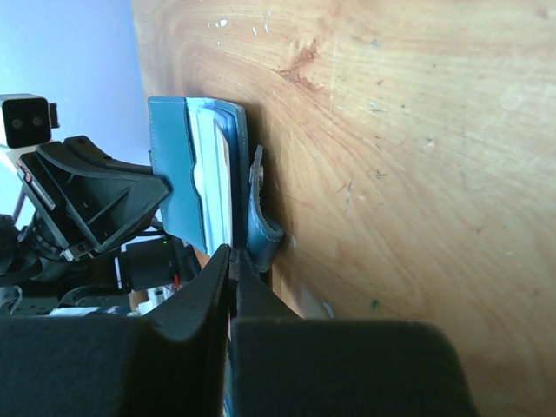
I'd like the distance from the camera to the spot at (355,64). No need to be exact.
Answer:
That's 8 cm.
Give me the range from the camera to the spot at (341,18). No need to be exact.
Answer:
9 cm or so.
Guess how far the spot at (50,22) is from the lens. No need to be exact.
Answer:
About 56 cm from the camera.
